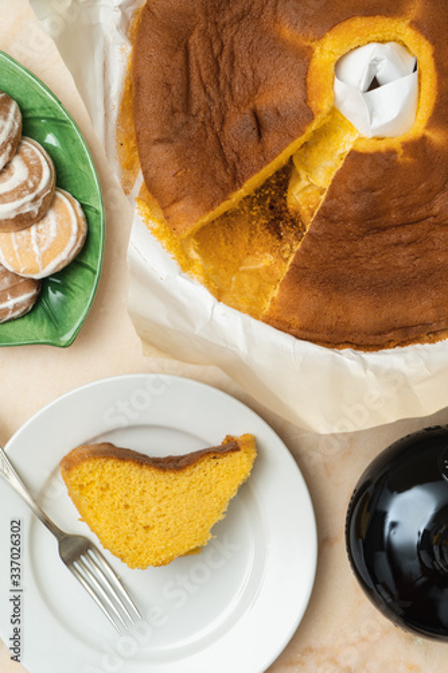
**Question:** What is the maximum extent of the fork tines at (105,588)?
a: 5.2 cm b: 9.9 cm
**Answer:** a: 5.2 cm

**Question:** teleop here, will the crumpled baking paper at (386,92) fit between the pads at 11 cm open?
a: No b: Yes
**Answer:** b: Yes

**Question:** Find which of the crumpled baking paper at (386,92) and the slice of sponge cake at (155,496) lies farther from the camera.
a: the slice of sponge cake b: the crumpled baking paper
**Answer:** a: the slice of sponge cake

**Question:** I'm curious how wide the fork tines at (105,588) is.
a: 17.6 cm b: 8.4 cm c: 4.0 cm d: 1.9 cm
**Answer:** d: 1.9 cm

**Question:** Need depth of the fork tines at (105,588) from the camera.
a: 65.3 cm b: 132.4 cm
**Answer:** a: 65.3 cm

